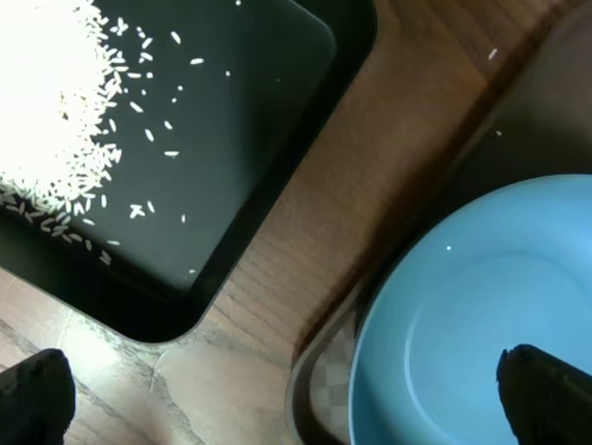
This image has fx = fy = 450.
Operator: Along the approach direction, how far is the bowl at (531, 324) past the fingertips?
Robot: roughly 130 mm
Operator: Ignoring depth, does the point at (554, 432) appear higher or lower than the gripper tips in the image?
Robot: lower
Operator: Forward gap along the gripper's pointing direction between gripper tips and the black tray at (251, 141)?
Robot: roughly 153 mm
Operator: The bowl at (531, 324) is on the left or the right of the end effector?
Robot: right
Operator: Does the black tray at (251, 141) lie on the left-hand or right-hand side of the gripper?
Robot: left
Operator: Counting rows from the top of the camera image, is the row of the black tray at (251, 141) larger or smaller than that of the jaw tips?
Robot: smaller
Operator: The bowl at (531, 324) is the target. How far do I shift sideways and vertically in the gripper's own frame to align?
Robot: right: 140 mm / down: 96 mm
